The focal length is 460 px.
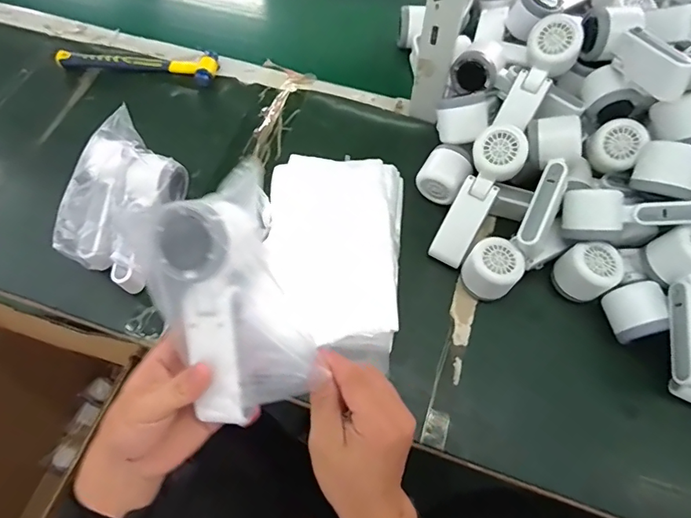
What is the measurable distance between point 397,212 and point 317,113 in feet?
0.655

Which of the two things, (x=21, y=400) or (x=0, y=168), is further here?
(x=21, y=400)

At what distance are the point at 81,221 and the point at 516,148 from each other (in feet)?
1.605

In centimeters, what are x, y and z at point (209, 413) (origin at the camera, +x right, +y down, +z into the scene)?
(-10.2, 11.6, 34.3)

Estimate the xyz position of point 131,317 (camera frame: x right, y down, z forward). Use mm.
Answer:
(-244, 67, 519)

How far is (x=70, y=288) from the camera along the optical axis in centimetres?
54.3

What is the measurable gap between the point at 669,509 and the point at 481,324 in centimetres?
23.3

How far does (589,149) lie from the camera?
21.41 inches

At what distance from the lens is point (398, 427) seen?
0.329 meters

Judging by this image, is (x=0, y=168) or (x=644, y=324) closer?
(x=644, y=324)

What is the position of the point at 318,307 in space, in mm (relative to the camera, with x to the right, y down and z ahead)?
(-29, 51, 484)

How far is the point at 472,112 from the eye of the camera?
0.537m

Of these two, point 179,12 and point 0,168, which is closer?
point 0,168

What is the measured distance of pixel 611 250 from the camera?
0.497m

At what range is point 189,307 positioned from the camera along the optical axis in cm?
33.5

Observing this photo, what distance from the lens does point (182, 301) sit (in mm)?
336

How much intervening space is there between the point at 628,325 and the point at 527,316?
9.7 cm

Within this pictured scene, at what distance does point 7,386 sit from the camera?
890 millimetres

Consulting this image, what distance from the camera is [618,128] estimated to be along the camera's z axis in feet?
1.694

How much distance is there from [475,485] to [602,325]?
0.360 meters

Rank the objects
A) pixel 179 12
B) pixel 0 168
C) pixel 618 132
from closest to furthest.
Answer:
pixel 618 132, pixel 0 168, pixel 179 12

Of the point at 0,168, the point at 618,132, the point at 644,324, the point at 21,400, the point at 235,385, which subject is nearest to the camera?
the point at 235,385

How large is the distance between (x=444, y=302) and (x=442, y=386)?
96mm
